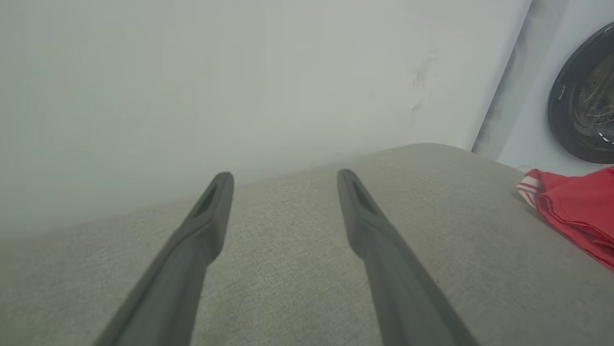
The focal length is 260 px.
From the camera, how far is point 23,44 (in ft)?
0.86

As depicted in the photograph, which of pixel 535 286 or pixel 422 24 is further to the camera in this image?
pixel 422 24

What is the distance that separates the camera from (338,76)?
0.54 metres

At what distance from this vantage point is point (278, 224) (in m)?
0.27

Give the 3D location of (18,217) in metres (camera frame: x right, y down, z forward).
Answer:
(-0.393, 0.062, 0.331)

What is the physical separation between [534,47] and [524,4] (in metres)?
0.13

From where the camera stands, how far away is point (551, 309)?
203 millimetres

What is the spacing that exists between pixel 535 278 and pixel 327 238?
182 millimetres

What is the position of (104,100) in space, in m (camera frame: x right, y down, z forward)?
(-0.269, -0.096, 0.330)

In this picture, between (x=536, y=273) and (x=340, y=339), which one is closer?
(x=340, y=339)

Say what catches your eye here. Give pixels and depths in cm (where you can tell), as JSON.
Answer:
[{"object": "garment", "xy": [595, 210]}, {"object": "white washing machine", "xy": [595, 82]}, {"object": "pale wall", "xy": [224, 72], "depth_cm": 40.3}]

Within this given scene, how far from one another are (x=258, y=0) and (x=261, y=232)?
1.139 ft

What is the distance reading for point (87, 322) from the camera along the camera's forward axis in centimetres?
16.2

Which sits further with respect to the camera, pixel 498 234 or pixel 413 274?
pixel 498 234

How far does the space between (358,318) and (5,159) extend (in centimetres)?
44.0

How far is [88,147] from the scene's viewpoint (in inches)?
13.54

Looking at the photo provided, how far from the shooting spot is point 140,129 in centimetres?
37.1

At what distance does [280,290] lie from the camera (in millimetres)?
196
